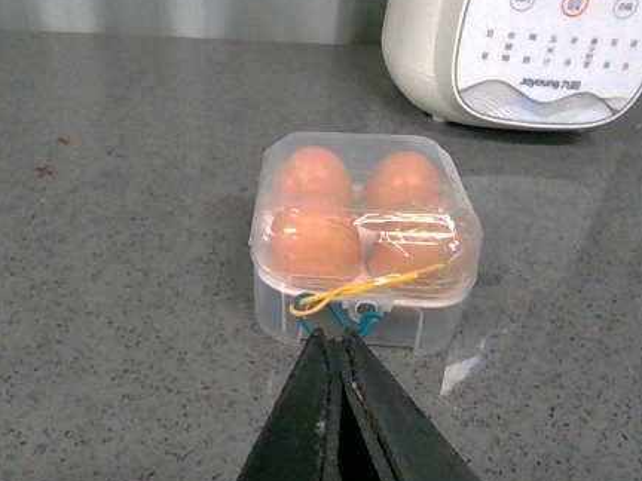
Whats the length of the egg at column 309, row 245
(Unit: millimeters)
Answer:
39 millimeters
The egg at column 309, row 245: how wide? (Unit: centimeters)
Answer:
2.8 centimeters
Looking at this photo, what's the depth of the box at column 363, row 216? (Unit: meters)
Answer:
0.255 meters
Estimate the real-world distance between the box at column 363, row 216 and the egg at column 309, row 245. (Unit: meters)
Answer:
0.028 meters
